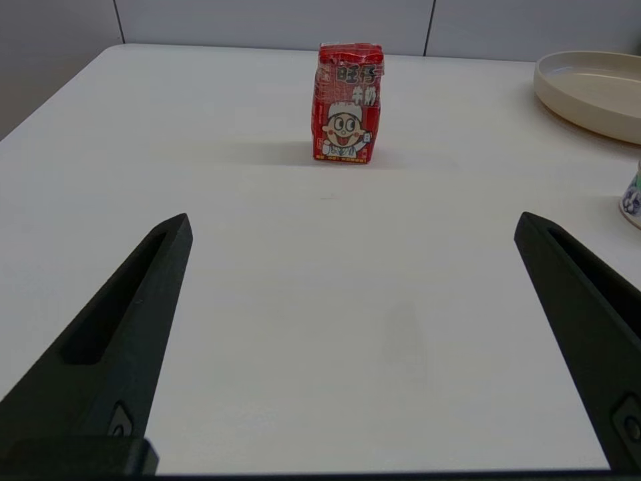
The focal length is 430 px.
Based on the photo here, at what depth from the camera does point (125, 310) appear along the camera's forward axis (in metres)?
0.089

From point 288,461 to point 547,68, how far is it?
1.744 ft

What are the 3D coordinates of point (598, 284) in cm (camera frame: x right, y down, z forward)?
(6.0, 1.0, 9.1)

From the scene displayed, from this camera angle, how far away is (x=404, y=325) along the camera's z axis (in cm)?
23.4

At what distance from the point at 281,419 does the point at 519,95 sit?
18.46 inches

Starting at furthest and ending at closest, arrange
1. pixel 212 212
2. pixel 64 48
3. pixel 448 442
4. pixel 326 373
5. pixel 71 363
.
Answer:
pixel 64 48, pixel 212 212, pixel 326 373, pixel 448 442, pixel 71 363

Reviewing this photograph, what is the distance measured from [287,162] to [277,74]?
0.663ft

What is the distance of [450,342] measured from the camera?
227 millimetres

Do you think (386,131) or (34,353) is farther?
(386,131)

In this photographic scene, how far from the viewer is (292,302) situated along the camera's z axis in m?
0.243

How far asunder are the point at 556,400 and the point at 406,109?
1.090 ft

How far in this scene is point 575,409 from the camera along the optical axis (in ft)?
0.655

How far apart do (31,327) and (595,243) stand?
1.159ft

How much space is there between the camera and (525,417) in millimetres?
196

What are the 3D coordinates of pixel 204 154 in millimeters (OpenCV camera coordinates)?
(-97, -72, 364)

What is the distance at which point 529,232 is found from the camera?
0.115 metres

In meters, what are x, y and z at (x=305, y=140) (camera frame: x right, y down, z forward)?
(-0.013, -0.090, 0.391)

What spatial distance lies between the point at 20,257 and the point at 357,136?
0.248 m

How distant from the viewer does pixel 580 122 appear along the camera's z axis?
42.1 cm

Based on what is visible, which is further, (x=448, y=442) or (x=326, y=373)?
(x=326, y=373)

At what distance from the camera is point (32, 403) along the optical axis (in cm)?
6.6

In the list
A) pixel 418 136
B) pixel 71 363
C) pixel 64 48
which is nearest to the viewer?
pixel 71 363

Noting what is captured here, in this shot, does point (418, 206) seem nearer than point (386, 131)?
Yes
